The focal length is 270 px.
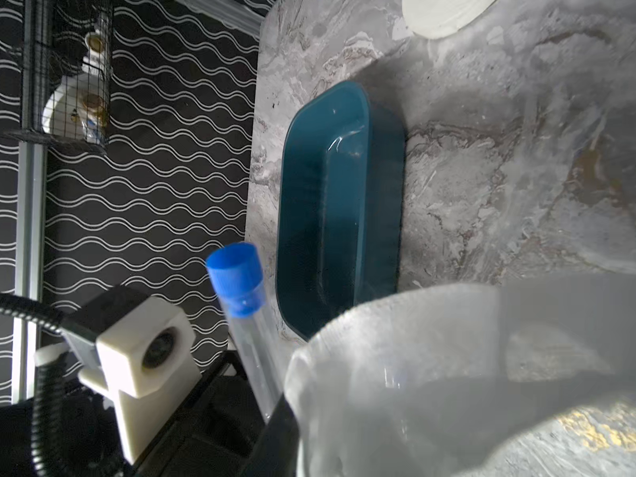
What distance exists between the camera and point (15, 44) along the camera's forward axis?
0.485 m

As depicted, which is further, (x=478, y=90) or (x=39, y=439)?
(x=478, y=90)

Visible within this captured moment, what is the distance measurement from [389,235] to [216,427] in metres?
0.187

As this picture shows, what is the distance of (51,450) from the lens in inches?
5.41

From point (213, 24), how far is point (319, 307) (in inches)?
27.35

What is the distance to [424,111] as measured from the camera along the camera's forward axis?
24.6 cm

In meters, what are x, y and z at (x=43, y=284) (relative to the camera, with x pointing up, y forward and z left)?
(-0.084, 0.544, 0.530)

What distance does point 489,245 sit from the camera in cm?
19.4

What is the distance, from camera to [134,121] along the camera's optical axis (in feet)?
1.954

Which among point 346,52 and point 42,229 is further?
point 42,229

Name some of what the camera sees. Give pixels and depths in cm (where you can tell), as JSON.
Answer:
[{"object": "teal tray", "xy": [333, 198], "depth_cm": 36.1}, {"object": "blue cap", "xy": [236, 280]}, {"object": "white tissue", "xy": [415, 372]}]

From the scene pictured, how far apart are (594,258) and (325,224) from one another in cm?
27.3

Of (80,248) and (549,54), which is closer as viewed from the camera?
(549,54)

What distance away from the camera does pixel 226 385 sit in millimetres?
166

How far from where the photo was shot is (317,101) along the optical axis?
28.6 centimetres

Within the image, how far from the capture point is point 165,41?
0.608 metres

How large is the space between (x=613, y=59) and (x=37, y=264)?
79.2cm

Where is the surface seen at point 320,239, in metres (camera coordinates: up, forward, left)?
(-0.001, 0.377, -0.004)
